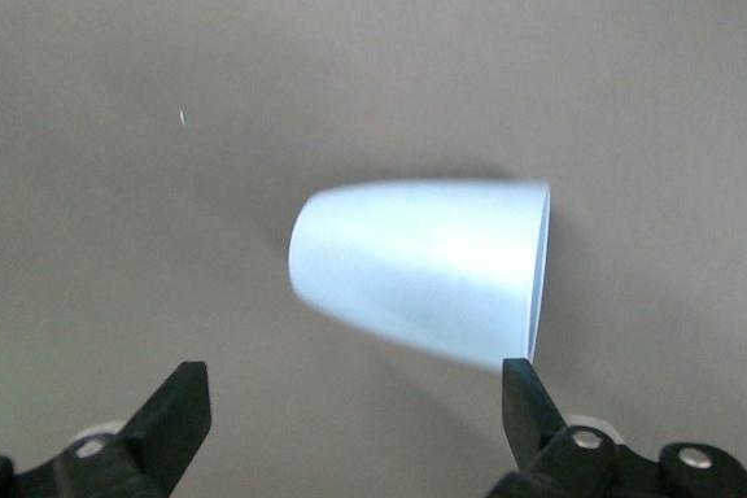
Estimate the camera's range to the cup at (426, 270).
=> 20cm
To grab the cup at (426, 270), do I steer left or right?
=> Right
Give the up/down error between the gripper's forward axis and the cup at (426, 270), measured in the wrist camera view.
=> 3cm up
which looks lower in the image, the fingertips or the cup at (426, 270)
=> The fingertips
